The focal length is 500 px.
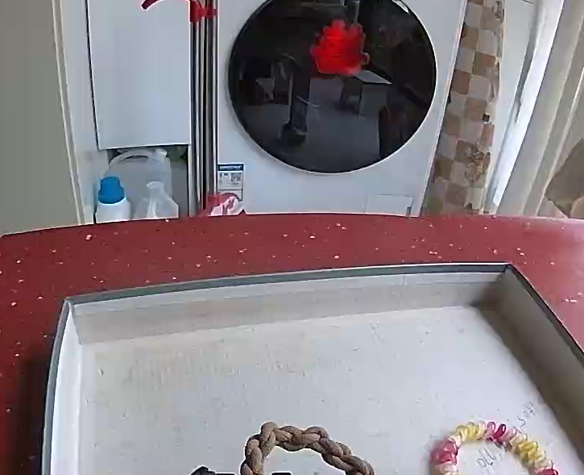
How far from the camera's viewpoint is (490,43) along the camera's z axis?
1.206m

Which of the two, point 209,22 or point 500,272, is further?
point 209,22

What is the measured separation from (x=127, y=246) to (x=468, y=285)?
0.249 m

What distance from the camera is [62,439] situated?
0.194 meters

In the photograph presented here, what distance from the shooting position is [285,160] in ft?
4.065

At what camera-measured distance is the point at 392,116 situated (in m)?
1.224

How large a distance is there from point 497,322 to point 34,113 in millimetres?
790

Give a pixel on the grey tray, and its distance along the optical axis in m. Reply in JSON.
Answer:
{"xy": [540, 309], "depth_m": 0.297}

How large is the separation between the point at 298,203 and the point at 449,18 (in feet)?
2.056

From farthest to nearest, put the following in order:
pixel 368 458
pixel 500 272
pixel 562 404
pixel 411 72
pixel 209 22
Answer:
pixel 411 72 → pixel 209 22 → pixel 500 272 → pixel 562 404 → pixel 368 458

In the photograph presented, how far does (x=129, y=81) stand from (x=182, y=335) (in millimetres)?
957

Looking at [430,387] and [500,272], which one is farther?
[500,272]

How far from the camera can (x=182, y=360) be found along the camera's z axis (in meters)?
0.266

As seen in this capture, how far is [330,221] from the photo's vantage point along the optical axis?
42.1 centimetres

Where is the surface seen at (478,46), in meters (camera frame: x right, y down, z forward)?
(0.492, -0.535, 1.207)

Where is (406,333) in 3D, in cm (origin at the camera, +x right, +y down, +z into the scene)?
(7.2, 5.8, 30.4)

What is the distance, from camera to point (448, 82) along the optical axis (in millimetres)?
1198

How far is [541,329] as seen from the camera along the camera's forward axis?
0.294 m
